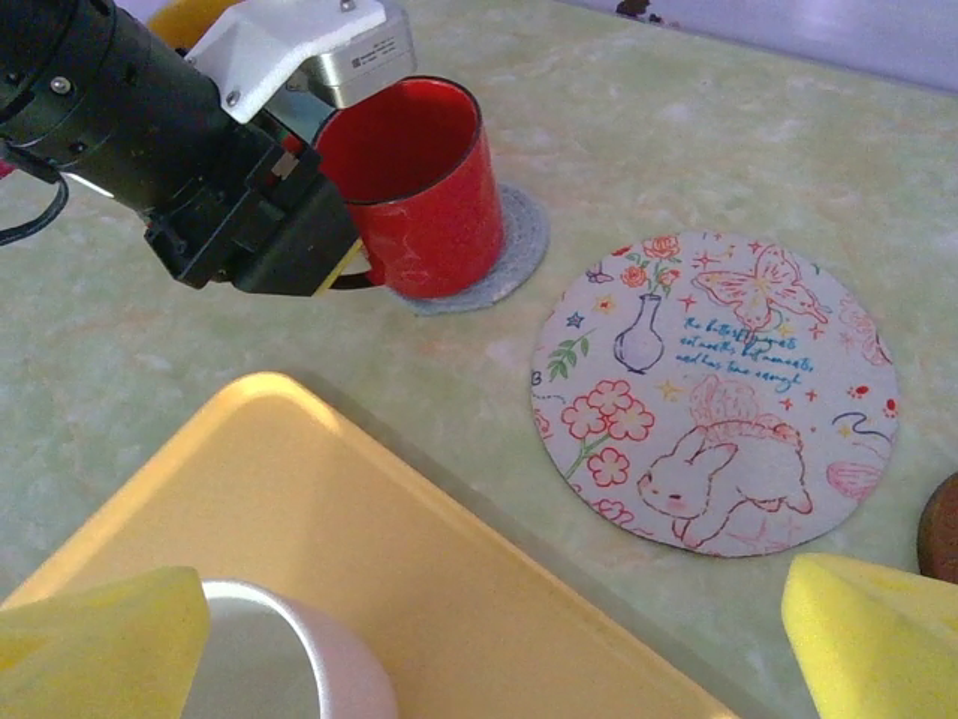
- How far should the hand move laterally to line up with the grey coaster at [517, 247]? Answer in inches.
- 0.7 in right
- Where is the tray at [374, 526] left-right relative to the gripper fingers, and how far? Answer in inches.
- 2.1 in left
- What's the along-axis gap between the gripper tips and the tray at [374, 526]? Answer in inches.
- 5.9 in
- How far ahead along the tool axis is the grey coaster at [517, 247] from the TCP? Answer in inches.
- 11.0 in
